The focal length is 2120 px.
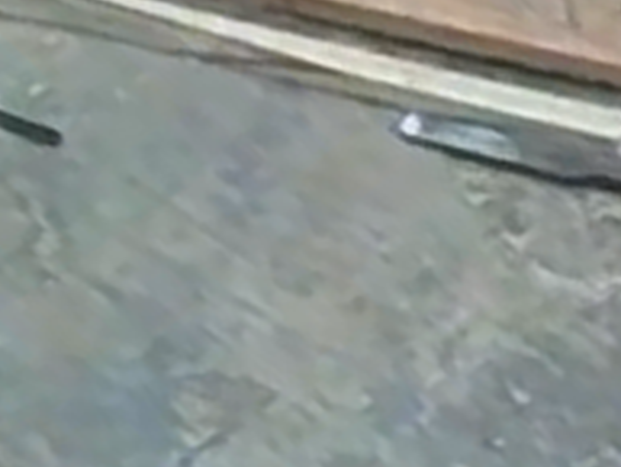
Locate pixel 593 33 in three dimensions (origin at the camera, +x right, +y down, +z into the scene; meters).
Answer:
(0.135, -0.096, 1.013)

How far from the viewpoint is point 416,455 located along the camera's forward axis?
92.4 cm

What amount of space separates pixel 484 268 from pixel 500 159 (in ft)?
0.19

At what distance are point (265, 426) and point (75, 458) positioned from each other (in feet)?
0.27

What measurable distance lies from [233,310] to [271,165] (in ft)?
0.25

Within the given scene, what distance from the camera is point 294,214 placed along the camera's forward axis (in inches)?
38.81

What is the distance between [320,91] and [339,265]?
92 millimetres

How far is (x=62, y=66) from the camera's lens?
101.9 centimetres

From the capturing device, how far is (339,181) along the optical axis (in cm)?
99.3

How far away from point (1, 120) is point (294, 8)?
0.15 meters

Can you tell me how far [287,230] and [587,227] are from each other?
13.8cm

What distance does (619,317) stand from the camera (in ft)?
3.11

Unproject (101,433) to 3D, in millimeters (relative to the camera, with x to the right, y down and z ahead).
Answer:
(-91, 87, 933)

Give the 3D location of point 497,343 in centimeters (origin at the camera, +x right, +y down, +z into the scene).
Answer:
(8.3, 4.9, 94.6)

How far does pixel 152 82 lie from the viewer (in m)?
1.02

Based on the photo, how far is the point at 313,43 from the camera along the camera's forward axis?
1.02m

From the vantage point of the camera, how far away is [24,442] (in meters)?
0.93

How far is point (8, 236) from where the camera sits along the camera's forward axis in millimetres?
975
